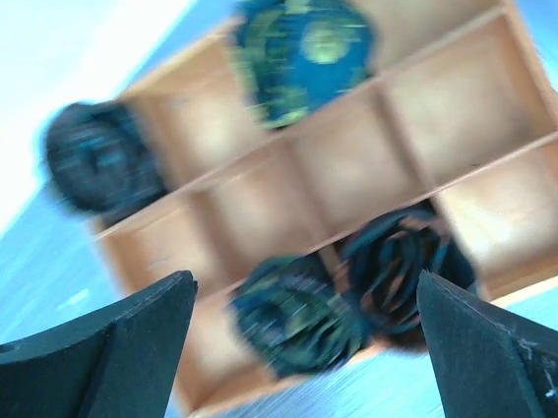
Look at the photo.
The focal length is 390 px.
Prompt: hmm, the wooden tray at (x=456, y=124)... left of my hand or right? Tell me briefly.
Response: Right!

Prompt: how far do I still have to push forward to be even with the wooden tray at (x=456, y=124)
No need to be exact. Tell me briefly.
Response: 0.16 metres in the pointing direction.

